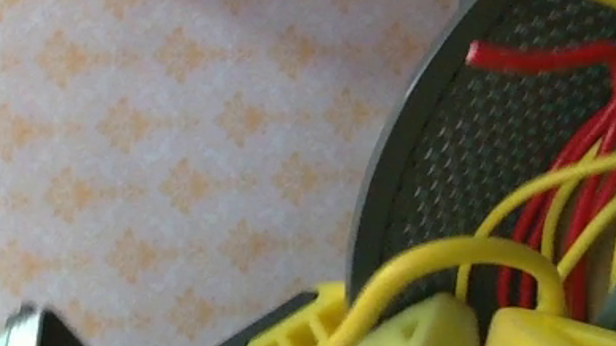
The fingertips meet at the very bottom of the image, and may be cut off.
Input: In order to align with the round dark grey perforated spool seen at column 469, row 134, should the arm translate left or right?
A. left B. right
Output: B
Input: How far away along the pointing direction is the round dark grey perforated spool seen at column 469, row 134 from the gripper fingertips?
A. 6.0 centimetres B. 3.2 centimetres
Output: A
